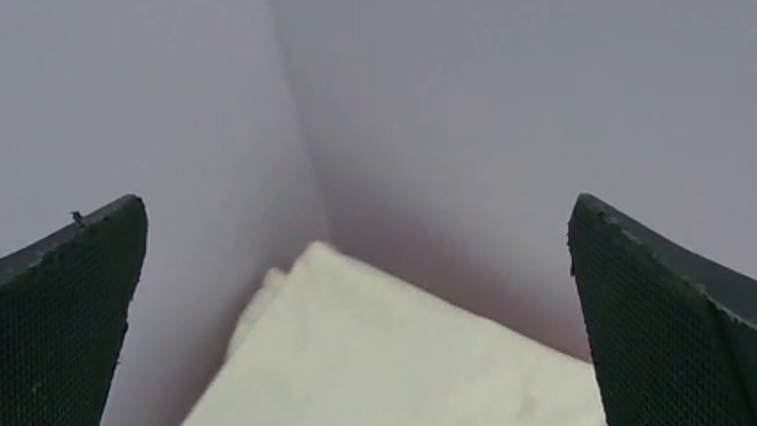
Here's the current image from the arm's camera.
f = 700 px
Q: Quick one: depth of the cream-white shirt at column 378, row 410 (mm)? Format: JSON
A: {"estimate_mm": 467}
